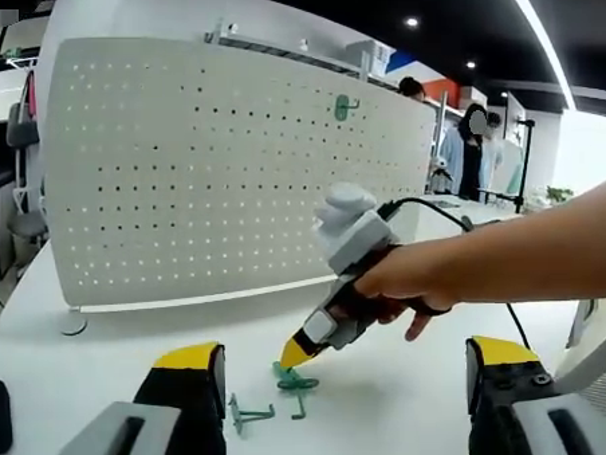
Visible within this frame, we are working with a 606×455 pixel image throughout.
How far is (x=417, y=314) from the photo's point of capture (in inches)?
10.57

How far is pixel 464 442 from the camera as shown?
7.35 inches

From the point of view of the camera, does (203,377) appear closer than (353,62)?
Yes

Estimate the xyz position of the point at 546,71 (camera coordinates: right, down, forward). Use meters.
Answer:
(3.802, -2.483, 2.733)

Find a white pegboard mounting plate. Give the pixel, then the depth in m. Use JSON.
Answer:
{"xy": [215, 172], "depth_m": 0.372}

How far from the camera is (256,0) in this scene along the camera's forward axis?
224.9cm

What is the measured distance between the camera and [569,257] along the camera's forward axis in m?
0.13

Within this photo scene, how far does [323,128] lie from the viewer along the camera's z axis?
1.418 feet

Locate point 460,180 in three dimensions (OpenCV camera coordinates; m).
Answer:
(1.313, -0.387, 2.092)

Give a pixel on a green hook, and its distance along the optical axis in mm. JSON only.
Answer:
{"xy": [341, 108], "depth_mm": 435}

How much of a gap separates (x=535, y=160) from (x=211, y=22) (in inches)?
225.78

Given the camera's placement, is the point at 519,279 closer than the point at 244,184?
Yes

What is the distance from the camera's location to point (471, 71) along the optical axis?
12.282 feet

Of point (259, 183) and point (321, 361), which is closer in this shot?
point (321, 361)

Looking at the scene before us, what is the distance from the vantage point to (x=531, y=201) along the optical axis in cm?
249.6

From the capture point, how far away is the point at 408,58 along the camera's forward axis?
3459 millimetres

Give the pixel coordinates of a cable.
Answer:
[515, 320]

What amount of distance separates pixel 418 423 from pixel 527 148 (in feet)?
7.65

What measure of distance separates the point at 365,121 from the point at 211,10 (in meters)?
2.71

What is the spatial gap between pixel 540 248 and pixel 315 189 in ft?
1.17
